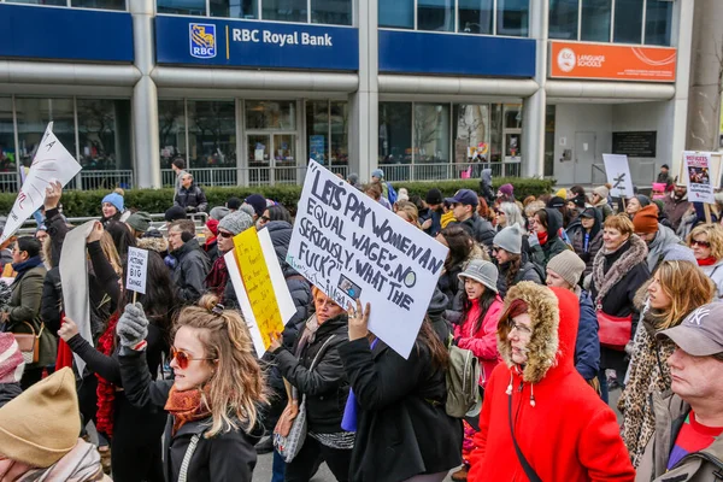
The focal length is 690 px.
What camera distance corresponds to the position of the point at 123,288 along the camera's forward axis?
476 centimetres

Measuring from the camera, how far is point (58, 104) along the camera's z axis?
19672 mm

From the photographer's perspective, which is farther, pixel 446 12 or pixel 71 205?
pixel 446 12

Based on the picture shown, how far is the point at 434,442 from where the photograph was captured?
3473 mm

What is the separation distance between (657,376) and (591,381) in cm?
137

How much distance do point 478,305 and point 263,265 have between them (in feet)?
5.79

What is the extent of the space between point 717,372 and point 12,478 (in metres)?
2.39

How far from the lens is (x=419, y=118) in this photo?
2430 cm

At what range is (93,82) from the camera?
17.6 meters

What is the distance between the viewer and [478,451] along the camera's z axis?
3334 mm

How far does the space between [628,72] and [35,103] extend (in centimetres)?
1953

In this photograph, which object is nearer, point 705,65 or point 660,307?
point 660,307

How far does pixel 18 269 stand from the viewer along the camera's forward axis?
6082 millimetres

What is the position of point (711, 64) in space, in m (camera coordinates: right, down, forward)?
(13.56, -6.84, 26.81)

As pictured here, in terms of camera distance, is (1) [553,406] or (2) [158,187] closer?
(1) [553,406]

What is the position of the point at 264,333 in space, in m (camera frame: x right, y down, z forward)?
(-0.54, 0.52, 3.88)

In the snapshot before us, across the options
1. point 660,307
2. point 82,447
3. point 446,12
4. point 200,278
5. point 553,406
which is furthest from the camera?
point 446,12

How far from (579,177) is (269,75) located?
1488 centimetres

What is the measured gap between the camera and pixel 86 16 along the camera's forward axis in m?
17.1

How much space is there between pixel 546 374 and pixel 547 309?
0.92 feet

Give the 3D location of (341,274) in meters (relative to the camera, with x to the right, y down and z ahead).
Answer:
(-0.10, 0.17, 3.50)

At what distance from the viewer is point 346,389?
3949 mm

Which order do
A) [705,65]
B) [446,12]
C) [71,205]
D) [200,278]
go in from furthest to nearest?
[705,65], [446,12], [71,205], [200,278]
